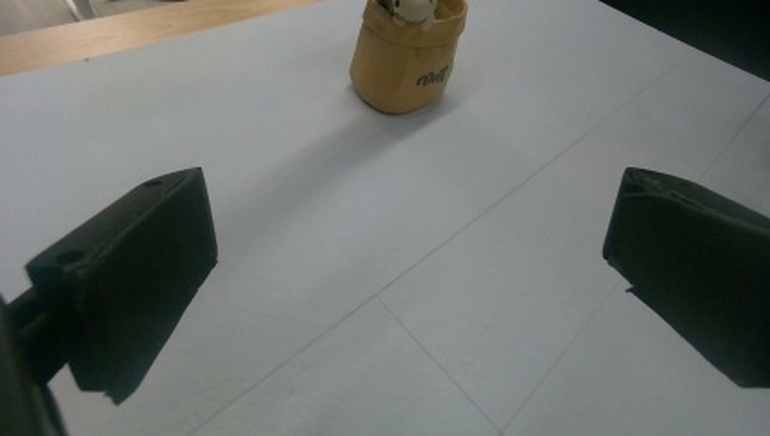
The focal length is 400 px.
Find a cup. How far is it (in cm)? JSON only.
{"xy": [409, 55], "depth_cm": 28.3}
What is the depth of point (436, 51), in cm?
29.1
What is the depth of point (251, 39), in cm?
36.4
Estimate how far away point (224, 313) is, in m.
0.205
